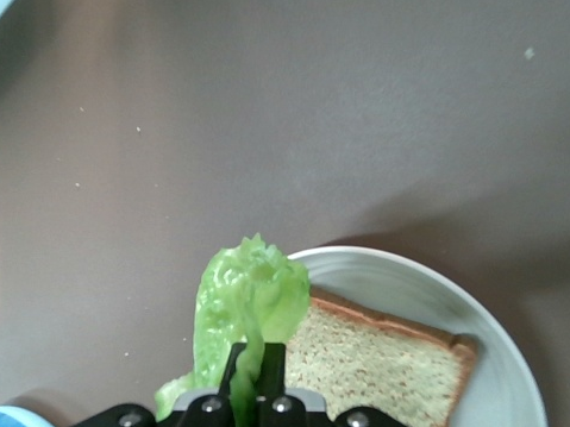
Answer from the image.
Need depth of the spot at pixel 311,149 from the camera. Answer in mm.
286 millimetres
how far is the spot at pixel 249,129 from the spot at pixel 311,149 in real life
Answer in mm.
46 millimetres
Compute the depth of the spot at pixel 448,290 in camera coordinates. Answer in mm.
244 millimetres
Need depth of the spot at pixel 393,263 from the camera. Answer in mm.
257 millimetres
Answer this for the image: the spot at pixel 104,267 closer to the camera than the spot at pixel 188,402? (Y/N)
N
Camera distance of the spot at pixel 249,129? Answer in mm.
303 millimetres
